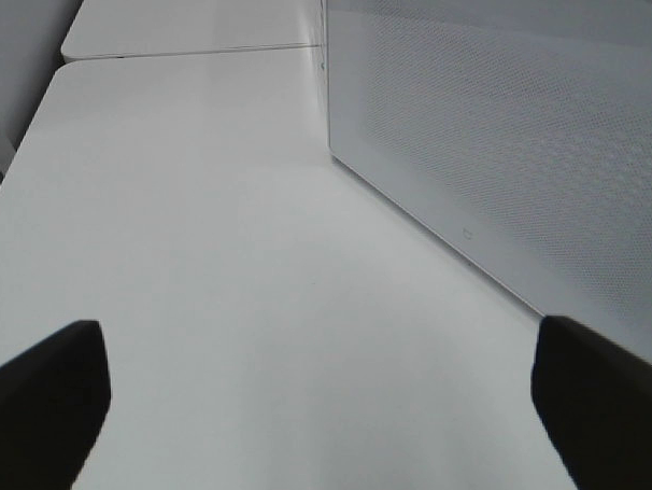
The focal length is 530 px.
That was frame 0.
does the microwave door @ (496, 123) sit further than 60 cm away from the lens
no
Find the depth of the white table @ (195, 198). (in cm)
The distance from the camera to the white table @ (195, 198) is 51.7 cm.
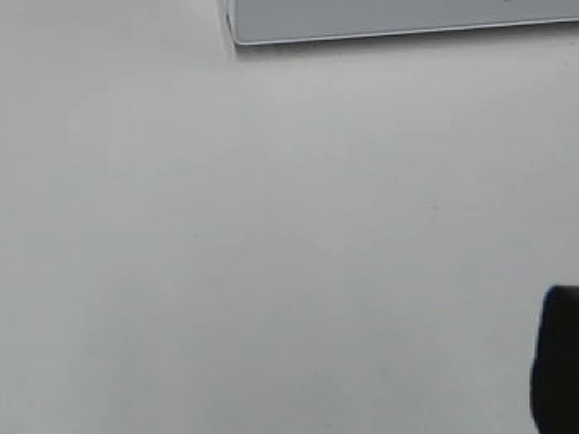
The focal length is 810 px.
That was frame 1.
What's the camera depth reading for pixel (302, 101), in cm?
The camera sees pixel (302, 101) at a depth of 50.7 cm.
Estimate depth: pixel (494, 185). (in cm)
The z-distance from the camera to pixel (494, 185) is 47.0 cm.
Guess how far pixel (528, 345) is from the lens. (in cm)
From where the picture was taken, pixel (528, 345) is about 41.2 cm away.
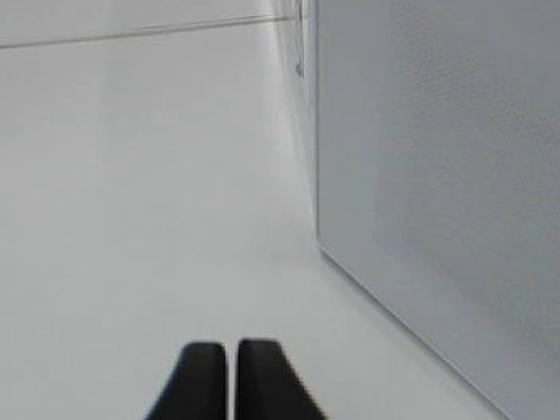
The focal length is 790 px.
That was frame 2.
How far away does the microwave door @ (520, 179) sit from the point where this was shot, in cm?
The z-distance from the camera to the microwave door @ (520, 179) is 29.6 cm.
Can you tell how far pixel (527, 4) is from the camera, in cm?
The depth of pixel (527, 4) is 24.9 cm.
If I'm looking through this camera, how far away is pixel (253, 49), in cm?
In camera coordinates, pixel (253, 49) has a depth of 60.4 cm.
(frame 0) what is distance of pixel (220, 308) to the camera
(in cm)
The scene depth at pixel (220, 308) is 43.5 cm.
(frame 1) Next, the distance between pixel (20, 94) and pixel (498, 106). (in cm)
Going straight from pixel (20, 94) to pixel (498, 106) covers 30.0 cm.
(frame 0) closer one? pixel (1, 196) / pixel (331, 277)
Of pixel (1, 196) and pixel (331, 277), the camera is closer to pixel (331, 277).
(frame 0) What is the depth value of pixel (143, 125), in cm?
The distance between the camera and pixel (143, 125) comes out to 59.7 cm.
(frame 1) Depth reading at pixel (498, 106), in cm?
Looking through the camera, pixel (498, 106) is about 50.8 cm away.
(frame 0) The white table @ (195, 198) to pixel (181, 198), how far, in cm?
In the real scene, the white table @ (195, 198) and pixel (181, 198) are separated by 1.4 cm, point to point.
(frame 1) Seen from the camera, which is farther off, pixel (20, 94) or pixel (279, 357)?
Ranking pixel (20, 94) and pixel (279, 357) by depth, the farther comes out as pixel (20, 94).
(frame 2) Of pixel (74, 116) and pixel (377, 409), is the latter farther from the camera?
no
